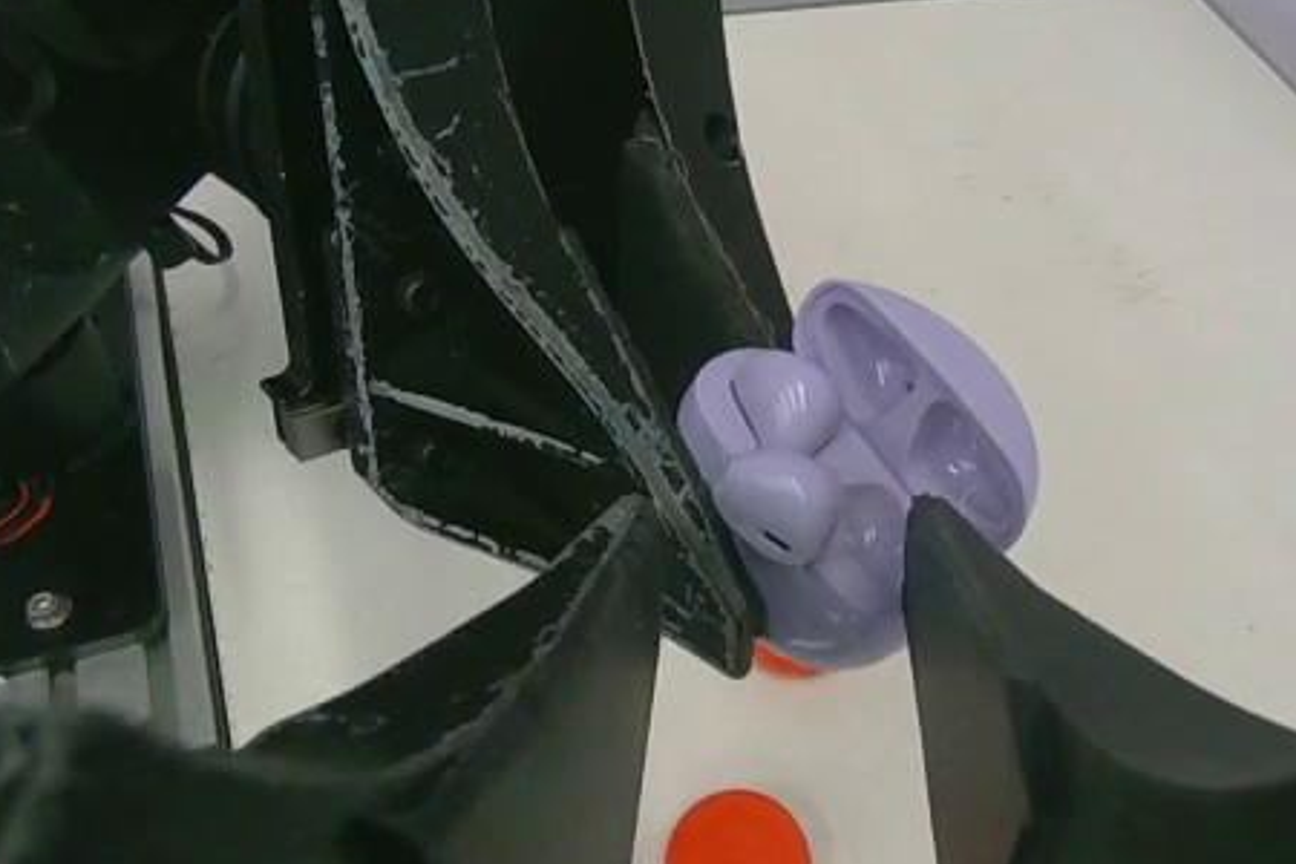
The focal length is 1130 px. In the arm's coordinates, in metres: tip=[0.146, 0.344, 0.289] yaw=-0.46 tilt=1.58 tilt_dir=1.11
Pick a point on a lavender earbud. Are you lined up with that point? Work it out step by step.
Lavender earbud: at (776, 496)
Going straight down, the gripper lands at: (785, 521)
Error right in the picture ≈ -0.002 m
Error up in the picture ≈ 0.004 m
Picture right, in the arm's axes = (cos(yaw), sin(yaw)) = (cos(-0.46), sin(-0.46)) = (0.896, -0.444)
Picture up, in the arm's axes = (-sin(yaw), cos(yaw)) = (0.444, 0.896)
Move = error right × picture right + error up × picture up = -0.002 × (0.896, -0.444) + 0.004 × (0.444, 0.896) = (0.000, 0.004) m
Target = tip + move = (0.146, 0.344) + (0.000, 0.004) = (0.146, 0.348) m
Distance to move = √(0.000² + 0.004²) = 0.004 m
Lined up (within 0.02 m)? 0.004 < 0.02, so yes
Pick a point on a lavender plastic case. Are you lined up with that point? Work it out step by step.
Lavender plastic case: at (937, 424)
Going straight down, the gripper lands at: (785, 521)
Error right in the picture ≈ 0.020 m
Error up in the picture ≈ 0.014 m
Picture right, in the arm's axes = (cos(yaw), sin(yaw)) = (cos(-0.46), sin(-0.46)) = (0.896, -0.444)
Picture up, in the arm's axes = (-sin(yaw), cos(yaw)) = (0.444, 0.896)
Move = error right × picture right + error up × picture up = 0.020 × (0.896, -0.444) + 0.014 × (0.444, 0.896) = (0.024, 0.004) m
Target = tip + move = (0.146, 0.344) + (0.024, 0.004) = (0.170, 0.348) m
Distance to move = √(0.024² + 0.004²) = 0.024 m
Lined up (within 0.02 m)? 0.024 ≥ 0.02, so no
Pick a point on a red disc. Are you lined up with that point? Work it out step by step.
Red disc: at (738, 856)
Going straight down, the gripper lands at: (785, 521)
Error right in the picture ≈ 0.027 m, ignoring height (the point only appears left of the landing spot because of the viewpoint)
Error up in the picture ≈ 0.035 m, ignoring height (the point only appears below the landing spot because of the viewpoint)
Picture right, in the arm's axes = (cos(yaw), sin(yaw)) = (cos(-0.46), sin(-0.46)) = (0.896, -0.444)
Picture up, in the arm's axes = (-sin(yaw), cos(yaw)) = (0.444, 0.896)
Move = error right × picture right + error up × picture up = 0.027 × (0.896, -0.444) + 0.035 × (0.444, 0.896) = (0.040, 0.019) m
Target = tip + move = (0.146, 0.344) + (0.040, 0.019) = (0.186, 0.363) m
Distance to move = √(0.040² + 0.019²) = 0.044 m
Lined up (within 0.02 m)? 0.044 ≥ 0.02, so no
